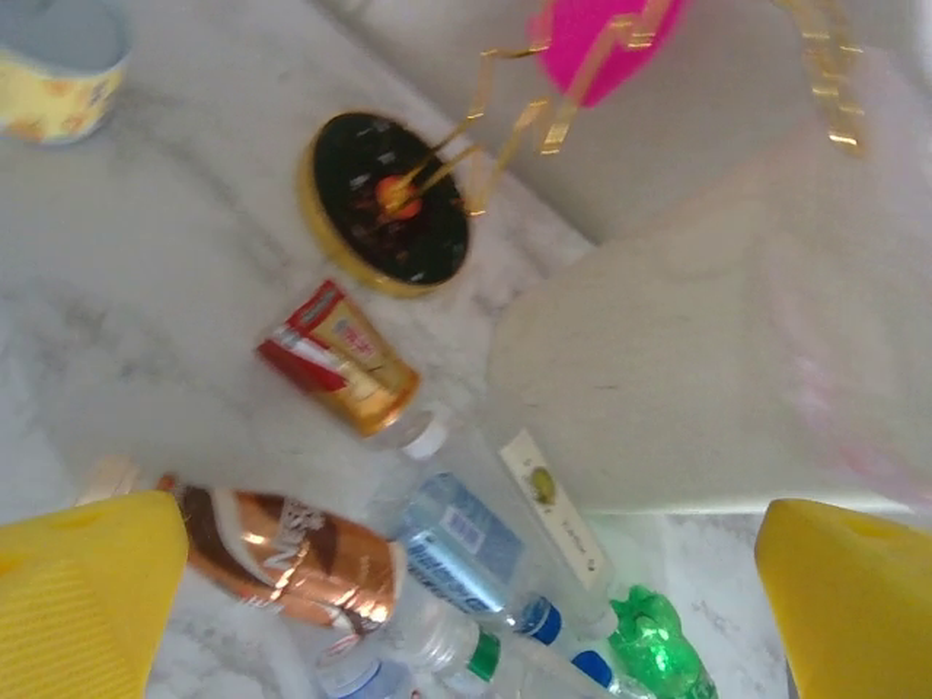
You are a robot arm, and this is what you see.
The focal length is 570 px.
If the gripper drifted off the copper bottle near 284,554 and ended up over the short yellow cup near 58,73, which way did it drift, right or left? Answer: left
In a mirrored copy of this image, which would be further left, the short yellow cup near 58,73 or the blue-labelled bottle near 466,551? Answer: the blue-labelled bottle
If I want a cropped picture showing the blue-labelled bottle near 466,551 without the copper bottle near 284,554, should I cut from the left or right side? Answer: left
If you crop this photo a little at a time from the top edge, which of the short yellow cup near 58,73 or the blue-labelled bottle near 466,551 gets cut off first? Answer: the short yellow cup
